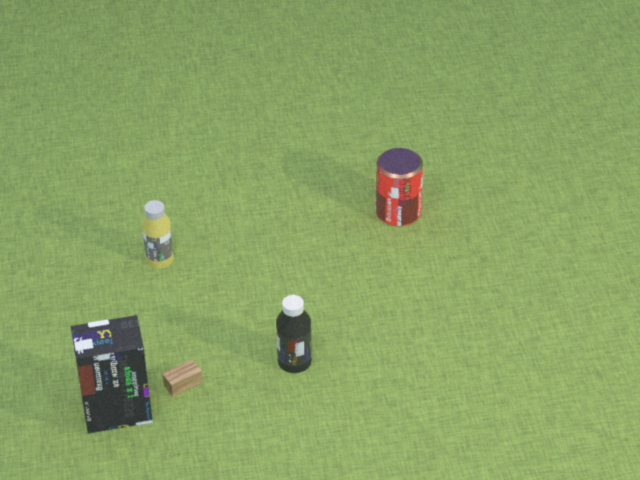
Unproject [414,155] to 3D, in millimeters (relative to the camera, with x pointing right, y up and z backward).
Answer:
(150, 134, -2698)

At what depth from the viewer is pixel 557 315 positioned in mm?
2590

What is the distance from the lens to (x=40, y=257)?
269.5cm

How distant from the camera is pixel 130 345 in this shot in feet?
7.666

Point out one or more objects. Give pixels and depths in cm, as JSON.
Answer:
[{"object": "bottle", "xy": [157, 235], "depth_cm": 262.6}, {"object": "box", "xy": [112, 373], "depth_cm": 235.5}]

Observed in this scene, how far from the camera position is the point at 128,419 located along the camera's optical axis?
2426 mm

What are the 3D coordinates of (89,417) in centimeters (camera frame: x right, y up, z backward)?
(-32.6, -25.1, -240.5)

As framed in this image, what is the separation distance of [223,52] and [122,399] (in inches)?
35.26

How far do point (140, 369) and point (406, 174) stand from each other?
565 mm

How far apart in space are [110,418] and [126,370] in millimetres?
98

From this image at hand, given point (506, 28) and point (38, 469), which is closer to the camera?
point (38, 469)

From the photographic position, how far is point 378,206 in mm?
2732

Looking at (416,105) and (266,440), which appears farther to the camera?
(416,105)

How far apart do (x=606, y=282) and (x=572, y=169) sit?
0.884ft

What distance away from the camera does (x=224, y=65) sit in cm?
305.4

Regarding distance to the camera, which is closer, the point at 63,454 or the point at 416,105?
the point at 63,454

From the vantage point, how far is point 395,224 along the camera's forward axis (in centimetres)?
273.2

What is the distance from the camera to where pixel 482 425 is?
243.2 cm
